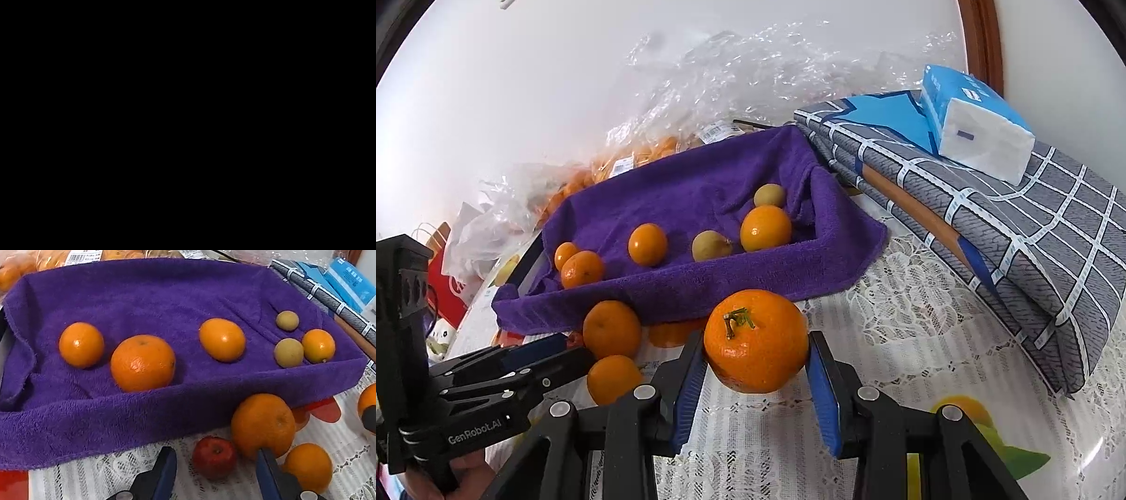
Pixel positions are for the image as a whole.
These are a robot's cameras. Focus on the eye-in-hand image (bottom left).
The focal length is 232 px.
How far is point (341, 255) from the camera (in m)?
0.509
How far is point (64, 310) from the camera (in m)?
0.189
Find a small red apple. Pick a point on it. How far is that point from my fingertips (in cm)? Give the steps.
Where the fingertips would meet: pixel (215, 454), depth ≈ 13.1 cm
Small red apple: pixel (214, 458), depth ≈ 11.7 cm
Forward = object depth − fingertip depth = 11.7 − 13.1 = -1.4 cm
Right of the fingertips ≈ 0.0 cm
Down from the fingertips ≈ -0.1 cm
Distance = √(forward² + right² + down²) = √((-1.4)² + 0.0² + (-0.1)²) = 1.4 cm
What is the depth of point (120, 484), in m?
0.113
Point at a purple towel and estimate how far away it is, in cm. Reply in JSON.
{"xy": [69, 423], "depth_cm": 9.3}
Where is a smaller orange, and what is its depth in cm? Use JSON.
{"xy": [308, 466], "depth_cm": 11.5}
